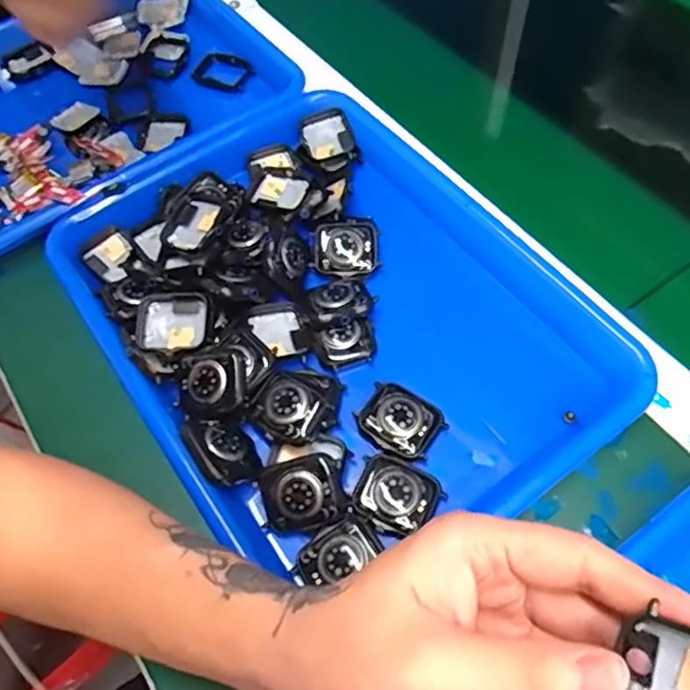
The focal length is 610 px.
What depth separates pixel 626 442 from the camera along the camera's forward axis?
1.133 ft

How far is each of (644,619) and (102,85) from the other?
1.791 ft

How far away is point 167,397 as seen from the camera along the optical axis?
1.159ft

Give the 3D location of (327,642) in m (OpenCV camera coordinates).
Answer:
(-0.006, 0.102, 0.207)

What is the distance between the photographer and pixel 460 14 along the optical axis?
0.81 metres

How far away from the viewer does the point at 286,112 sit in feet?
1.51

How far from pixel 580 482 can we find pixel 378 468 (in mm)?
112

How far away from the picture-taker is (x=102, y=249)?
0.42 meters

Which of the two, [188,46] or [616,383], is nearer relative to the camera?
[616,383]

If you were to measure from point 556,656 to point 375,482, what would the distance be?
15.4 centimetres

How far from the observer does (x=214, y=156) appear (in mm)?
443

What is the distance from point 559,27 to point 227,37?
0.55 m

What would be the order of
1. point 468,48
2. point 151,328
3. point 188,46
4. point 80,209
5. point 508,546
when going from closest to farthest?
point 508,546 < point 151,328 < point 80,209 < point 188,46 < point 468,48

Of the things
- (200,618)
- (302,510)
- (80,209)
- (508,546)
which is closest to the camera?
(508,546)

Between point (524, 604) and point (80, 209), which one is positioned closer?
point (524, 604)

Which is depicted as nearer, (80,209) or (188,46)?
(80,209)

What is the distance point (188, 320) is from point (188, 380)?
1.65 inches

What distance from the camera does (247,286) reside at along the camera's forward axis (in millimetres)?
375

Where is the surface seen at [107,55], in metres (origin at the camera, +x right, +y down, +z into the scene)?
(-0.208, -0.253, 0.531)

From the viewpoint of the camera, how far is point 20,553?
0.902 ft

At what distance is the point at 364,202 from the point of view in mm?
425

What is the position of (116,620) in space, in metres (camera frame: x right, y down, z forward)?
(-0.101, 0.121, 0.267)

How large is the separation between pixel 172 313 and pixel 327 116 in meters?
0.20
